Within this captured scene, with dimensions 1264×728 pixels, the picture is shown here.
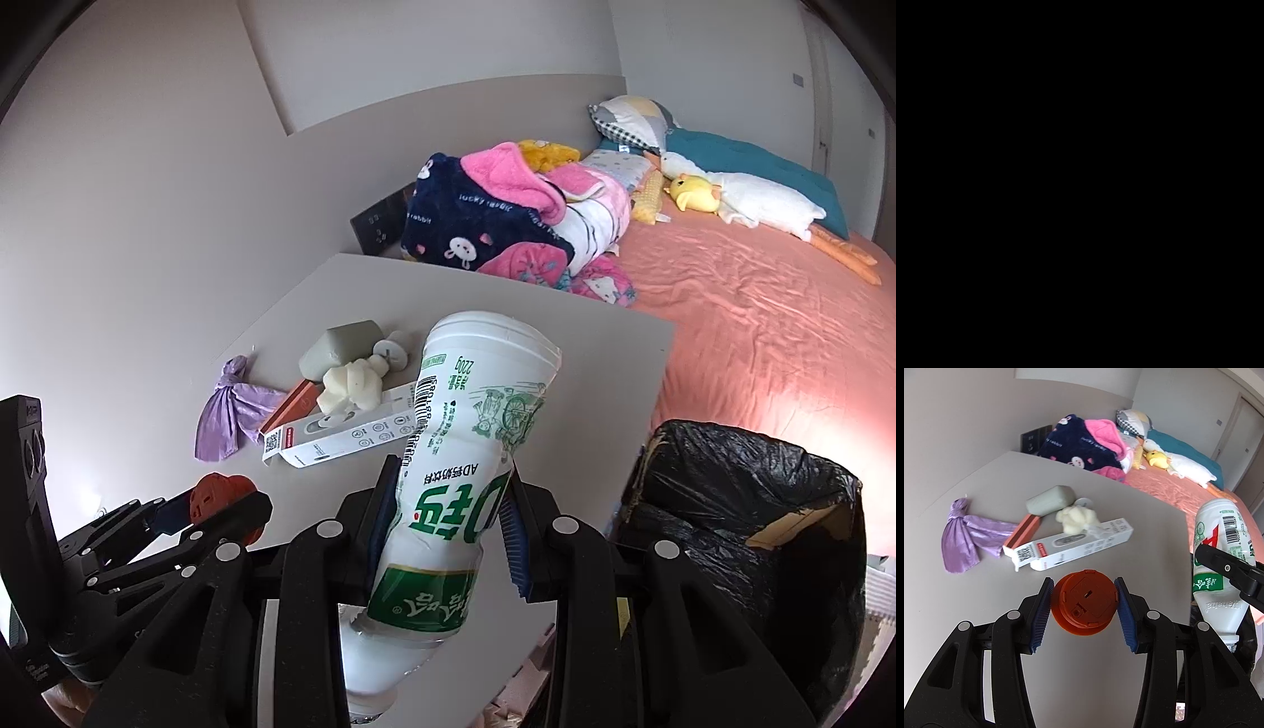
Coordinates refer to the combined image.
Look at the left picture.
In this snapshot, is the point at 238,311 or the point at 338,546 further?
the point at 238,311

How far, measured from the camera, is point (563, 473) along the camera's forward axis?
0.692 feet

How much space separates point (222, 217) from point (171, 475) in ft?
1.093

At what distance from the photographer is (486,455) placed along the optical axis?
0.089 m

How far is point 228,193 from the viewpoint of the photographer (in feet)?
1.129

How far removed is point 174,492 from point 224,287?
27.9 cm

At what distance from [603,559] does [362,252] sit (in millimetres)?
595

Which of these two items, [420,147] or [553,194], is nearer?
[553,194]

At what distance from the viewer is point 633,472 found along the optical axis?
0.661ft

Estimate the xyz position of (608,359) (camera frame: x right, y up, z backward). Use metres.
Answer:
(0.131, 0.014, -0.260)

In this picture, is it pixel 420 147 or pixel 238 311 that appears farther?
pixel 420 147

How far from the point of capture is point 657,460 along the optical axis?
32.9cm

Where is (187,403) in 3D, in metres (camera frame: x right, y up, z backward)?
(-0.353, -0.036, -0.366)

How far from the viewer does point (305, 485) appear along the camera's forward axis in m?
0.249

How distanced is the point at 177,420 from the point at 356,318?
0.284 meters

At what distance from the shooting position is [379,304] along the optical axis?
0.390m

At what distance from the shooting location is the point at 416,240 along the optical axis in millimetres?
557

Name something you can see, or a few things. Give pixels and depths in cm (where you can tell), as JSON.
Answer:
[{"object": "salmon sheet", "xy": [757, 314]}, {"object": "black-lined bin", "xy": [745, 505]}, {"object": "green label", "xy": [465, 465], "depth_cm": 8.8}]
